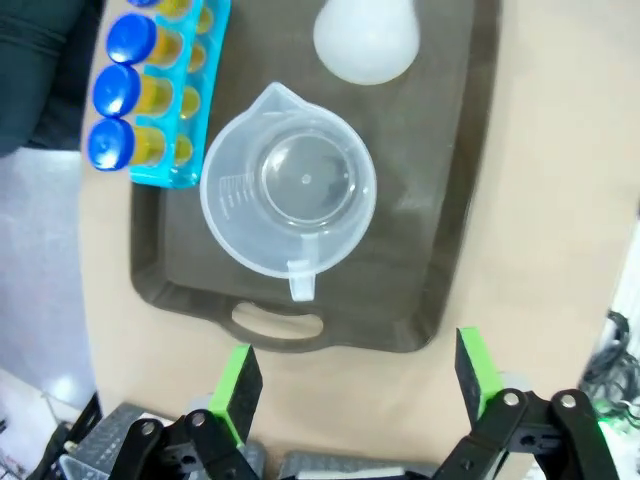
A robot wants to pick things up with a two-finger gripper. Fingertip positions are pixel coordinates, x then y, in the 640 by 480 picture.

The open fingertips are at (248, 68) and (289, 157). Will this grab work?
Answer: Yes

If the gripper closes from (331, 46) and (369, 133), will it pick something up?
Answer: No

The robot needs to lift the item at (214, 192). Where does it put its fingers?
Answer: [[241, 80], [272, 166]]

